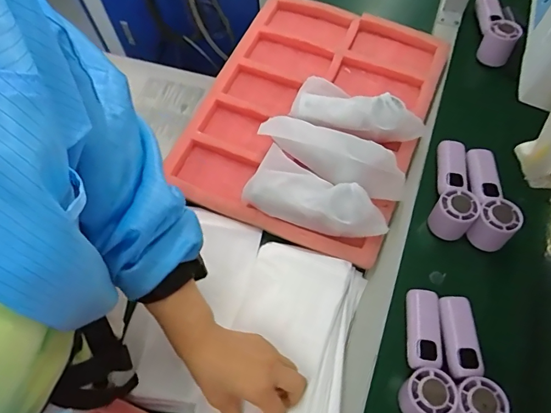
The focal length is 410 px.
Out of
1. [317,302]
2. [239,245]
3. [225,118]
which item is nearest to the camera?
[317,302]

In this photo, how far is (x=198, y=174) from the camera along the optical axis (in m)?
0.618

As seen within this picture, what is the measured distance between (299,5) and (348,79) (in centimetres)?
16.5

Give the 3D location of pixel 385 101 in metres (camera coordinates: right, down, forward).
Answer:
(0.156, -0.149, 0.580)

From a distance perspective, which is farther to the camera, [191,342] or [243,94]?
[243,94]

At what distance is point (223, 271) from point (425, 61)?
0.488 metres

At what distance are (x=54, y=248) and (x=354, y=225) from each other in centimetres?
37.2

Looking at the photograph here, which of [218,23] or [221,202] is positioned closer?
[221,202]

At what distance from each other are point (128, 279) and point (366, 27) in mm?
600

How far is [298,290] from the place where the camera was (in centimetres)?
50.4

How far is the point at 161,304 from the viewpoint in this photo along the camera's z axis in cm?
40.2

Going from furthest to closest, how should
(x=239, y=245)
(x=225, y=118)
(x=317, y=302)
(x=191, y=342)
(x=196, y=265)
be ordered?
(x=225, y=118)
(x=239, y=245)
(x=317, y=302)
(x=196, y=265)
(x=191, y=342)

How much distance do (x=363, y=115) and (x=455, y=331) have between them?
31.2 centimetres

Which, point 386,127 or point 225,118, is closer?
point 386,127

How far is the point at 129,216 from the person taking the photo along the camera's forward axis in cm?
34.7

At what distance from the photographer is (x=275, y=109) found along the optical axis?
64.5cm

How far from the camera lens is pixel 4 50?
0.170 metres

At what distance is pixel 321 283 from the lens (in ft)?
1.650

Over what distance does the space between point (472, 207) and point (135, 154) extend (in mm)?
428

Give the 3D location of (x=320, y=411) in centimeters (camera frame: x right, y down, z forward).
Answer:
(5.2, 23.3, 46.1)

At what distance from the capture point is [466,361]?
475 mm

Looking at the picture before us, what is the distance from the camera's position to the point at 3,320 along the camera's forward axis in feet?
0.723

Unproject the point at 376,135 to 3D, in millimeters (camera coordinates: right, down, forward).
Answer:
(147, -103, 594)
